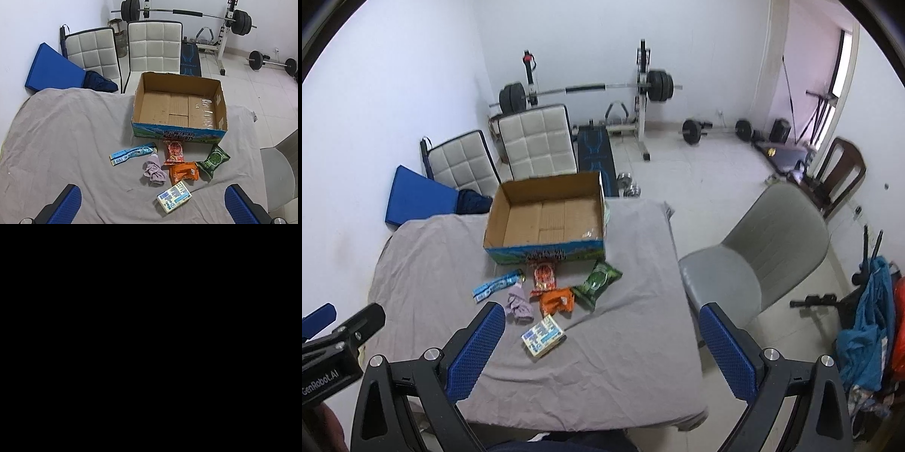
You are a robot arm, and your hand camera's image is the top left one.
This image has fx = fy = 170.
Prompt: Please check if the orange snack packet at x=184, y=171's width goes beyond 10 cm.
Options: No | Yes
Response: No

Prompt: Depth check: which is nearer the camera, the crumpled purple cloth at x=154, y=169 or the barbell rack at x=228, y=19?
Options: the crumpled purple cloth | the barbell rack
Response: the crumpled purple cloth

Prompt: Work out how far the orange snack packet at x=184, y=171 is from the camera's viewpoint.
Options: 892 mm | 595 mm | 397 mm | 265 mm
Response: 595 mm

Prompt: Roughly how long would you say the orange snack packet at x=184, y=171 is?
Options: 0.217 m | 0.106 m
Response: 0.106 m

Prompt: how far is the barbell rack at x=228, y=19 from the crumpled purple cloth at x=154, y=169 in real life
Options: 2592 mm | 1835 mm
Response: 1835 mm

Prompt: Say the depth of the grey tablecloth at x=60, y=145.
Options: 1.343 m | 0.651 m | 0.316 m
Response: 0.651 m

